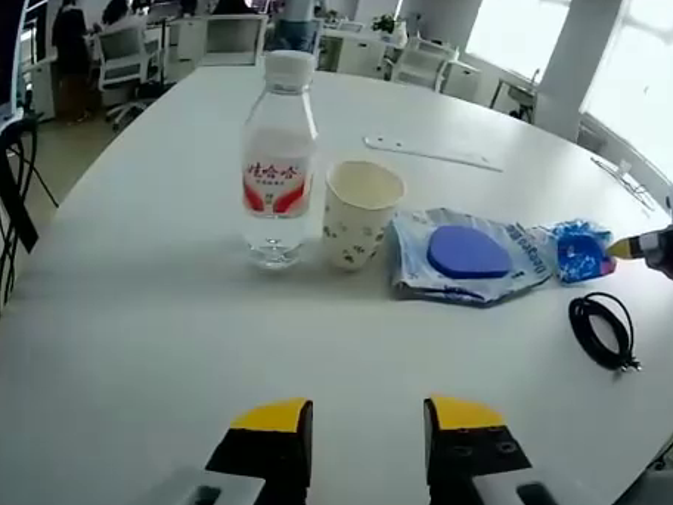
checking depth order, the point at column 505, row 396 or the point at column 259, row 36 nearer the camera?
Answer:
The point at column 505, row 396.
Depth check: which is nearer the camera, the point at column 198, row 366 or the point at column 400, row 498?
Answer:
The point at column 400, row 498.
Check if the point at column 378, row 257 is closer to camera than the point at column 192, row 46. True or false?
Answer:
True.
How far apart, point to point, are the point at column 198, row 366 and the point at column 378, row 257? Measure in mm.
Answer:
192 mm.
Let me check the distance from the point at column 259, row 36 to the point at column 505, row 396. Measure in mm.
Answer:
2131 mm.
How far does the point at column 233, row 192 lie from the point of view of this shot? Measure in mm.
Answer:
342 mm.
